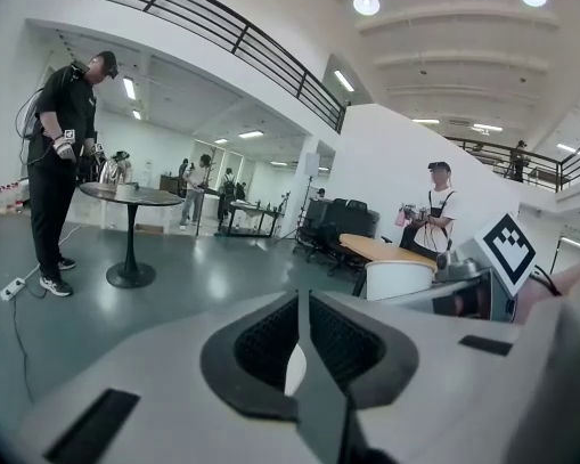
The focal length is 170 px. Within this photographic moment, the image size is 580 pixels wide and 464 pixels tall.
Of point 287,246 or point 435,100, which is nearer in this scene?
point 287,246

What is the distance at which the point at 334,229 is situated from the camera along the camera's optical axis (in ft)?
8.16

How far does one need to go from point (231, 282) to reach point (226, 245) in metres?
0.91

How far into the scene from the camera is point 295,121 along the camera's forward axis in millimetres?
2753

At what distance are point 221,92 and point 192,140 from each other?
412.0 cm

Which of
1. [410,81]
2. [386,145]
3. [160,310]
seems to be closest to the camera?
[160,310]

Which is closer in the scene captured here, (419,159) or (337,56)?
(419,159)

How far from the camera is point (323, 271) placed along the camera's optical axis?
7.890 feet

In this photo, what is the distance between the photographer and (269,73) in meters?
2.27

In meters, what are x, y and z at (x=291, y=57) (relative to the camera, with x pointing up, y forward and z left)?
(3.155, 2.215, 0.030)

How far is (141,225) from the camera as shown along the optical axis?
2069mm

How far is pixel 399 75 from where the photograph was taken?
3.48 meters

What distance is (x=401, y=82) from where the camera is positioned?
3724 mm

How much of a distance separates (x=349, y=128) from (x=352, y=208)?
225.0 cm

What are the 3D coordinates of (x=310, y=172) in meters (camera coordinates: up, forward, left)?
(0.998, 2.765, -0.342)

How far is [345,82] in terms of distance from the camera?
12.168 feet

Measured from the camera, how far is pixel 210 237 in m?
2.52

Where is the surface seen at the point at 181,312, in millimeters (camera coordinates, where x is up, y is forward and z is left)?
(-573, 1060, 747)

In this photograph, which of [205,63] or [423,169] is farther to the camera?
[423,169]

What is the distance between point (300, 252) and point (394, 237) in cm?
168.0

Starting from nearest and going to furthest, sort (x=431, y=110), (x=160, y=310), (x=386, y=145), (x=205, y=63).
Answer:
(x=160, y=310), (x=205, y=63), (x=386, y=145), (x=431, y=110)

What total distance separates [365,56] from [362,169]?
3.73 meters

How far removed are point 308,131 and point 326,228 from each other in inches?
78.99
